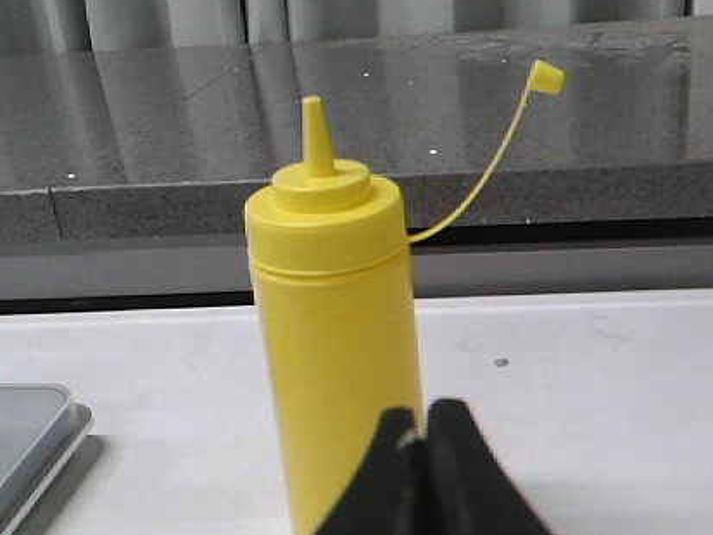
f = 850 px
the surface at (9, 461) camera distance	16.5 inches
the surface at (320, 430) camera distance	12.9 inches
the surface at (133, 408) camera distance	20.5 inches
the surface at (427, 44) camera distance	41.9 inches
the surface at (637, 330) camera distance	21.2 inches
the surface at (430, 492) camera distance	3.6 inches
